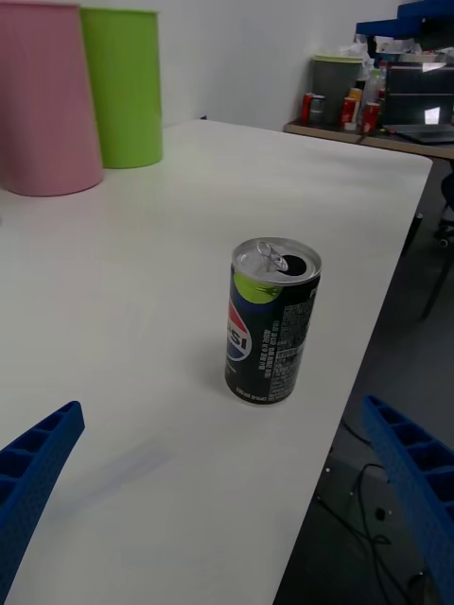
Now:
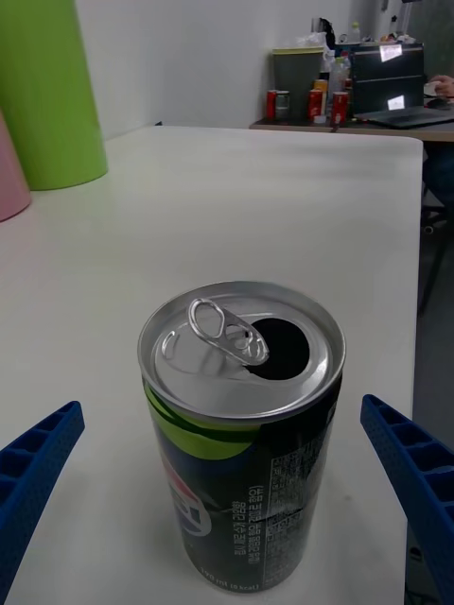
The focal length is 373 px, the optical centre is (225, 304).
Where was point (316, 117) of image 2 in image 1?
[347, 124]
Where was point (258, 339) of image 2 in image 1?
[284, 262]
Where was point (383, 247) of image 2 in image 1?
[375, 242]
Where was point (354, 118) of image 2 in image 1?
[382, 129]
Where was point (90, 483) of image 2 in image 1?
[171, 351]
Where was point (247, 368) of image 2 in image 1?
[278, 270]
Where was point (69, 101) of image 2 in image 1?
[144, 99]
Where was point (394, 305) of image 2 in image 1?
[373, 281]
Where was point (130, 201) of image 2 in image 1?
[184, 185]
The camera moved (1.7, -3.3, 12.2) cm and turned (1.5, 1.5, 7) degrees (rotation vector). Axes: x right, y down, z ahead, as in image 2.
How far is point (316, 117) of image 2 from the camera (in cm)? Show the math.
In image 1: (347, 124)
Lens distortion: small
With the camera's turn undone = (347, 124) rotated by (-1.5, -1.5, -7) degrees = (313, 125)
Disparity in y = 125 - 117 = 8 px, too small to triangulate
Estimated depth ≈ 143.0 cm
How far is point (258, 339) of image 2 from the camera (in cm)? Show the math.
In image 1: (284, 262)
Lens distortion: small
With the camera's turn undone = (284, 262) rotated by (-1.5, -1.5, -7) degrees = (269, 266)
Disparity in y = 266 - 339 = -73 px
Pixels from centre = 266 - 304 = -38 px
Depth = (focal length · move down - pixels from centre · move ahead) / disparity = (373 · (-3.3) - (-38) · 12.2) / (-73) = (-1230.9 - (-463.6)) / (-73) = -767.3 / (-73) = 10.5 cm
